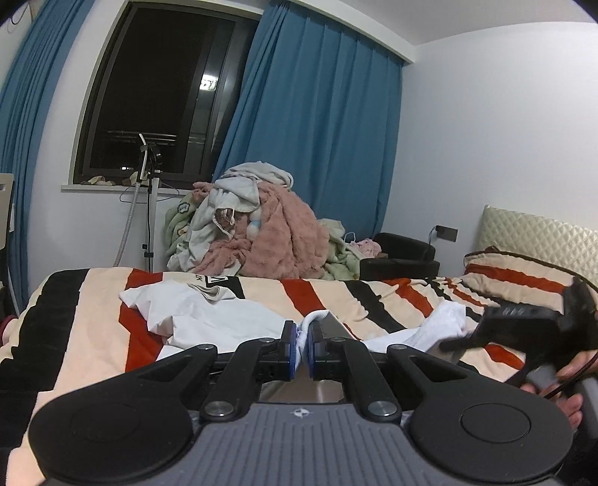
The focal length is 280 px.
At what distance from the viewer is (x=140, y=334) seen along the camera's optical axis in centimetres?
40.5

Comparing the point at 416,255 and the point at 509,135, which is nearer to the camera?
the point at 509,135

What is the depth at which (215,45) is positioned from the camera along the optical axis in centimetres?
151.3

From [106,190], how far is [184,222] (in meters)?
0.619

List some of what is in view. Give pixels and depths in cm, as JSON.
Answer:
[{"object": "white T-shirt", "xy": [209, 314], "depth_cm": 53.4}, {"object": "pillow", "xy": [519, 272], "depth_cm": 108.5}, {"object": "bed", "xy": [86, 329], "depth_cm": 34.5}]

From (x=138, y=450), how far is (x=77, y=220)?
6.224 ft

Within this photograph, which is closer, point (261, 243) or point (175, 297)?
point (175, 297)

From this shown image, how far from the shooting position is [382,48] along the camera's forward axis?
1.902m

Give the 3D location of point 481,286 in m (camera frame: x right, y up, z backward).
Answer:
(0.897, -0.124, -1.185)

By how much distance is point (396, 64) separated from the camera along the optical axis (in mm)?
2016

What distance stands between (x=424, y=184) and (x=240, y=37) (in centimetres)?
183.5

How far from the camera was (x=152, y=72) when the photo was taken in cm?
138.6

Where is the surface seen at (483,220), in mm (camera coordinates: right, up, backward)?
(1125, 253, -1453)

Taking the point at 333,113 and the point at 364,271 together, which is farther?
the point at 333,113

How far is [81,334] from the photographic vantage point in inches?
12.89

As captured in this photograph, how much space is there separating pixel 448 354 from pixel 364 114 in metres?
2.225

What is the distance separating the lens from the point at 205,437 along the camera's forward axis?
0.049 meters

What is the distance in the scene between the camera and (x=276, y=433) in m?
0.052
